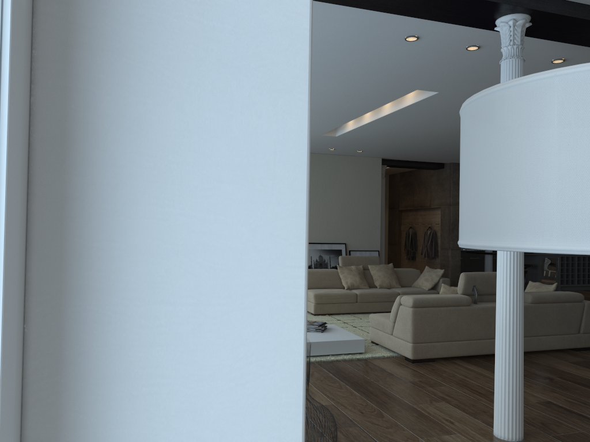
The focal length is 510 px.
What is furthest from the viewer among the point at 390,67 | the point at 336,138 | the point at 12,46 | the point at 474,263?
the point at 474,263

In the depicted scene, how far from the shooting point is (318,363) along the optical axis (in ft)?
17.6

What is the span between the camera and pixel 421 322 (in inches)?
214

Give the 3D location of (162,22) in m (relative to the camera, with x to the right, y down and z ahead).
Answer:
(-0.16, -0.24, 0.60)

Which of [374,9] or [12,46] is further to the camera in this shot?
[374,9]

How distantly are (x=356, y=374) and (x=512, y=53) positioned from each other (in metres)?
3.14

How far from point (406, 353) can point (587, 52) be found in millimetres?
3353

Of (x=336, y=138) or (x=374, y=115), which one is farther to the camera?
(x=336, y=138)

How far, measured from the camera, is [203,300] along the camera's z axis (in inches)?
24.2

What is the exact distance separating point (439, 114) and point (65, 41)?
22.4 ft

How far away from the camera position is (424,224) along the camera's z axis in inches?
504

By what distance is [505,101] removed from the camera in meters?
1.11

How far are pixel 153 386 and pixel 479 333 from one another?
561 cm

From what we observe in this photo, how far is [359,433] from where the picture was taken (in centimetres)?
352

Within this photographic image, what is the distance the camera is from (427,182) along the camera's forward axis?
12.6m

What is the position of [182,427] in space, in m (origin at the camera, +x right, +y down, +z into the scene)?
(-0.13, 0.24, 0.61)

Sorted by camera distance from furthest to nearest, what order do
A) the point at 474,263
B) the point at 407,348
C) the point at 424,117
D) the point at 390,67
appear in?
the point at 474,263 → the point at 424,117 → the point at 407,348 → the point at 390,67

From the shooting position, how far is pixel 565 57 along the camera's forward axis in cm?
461

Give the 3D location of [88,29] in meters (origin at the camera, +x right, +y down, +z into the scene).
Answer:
(-0.23, -0.22, 0.58)

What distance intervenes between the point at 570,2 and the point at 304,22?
142 inches

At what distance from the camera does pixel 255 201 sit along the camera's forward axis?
25.1 inches

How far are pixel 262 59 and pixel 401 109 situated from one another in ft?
20.8

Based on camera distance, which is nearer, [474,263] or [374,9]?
[374,9]
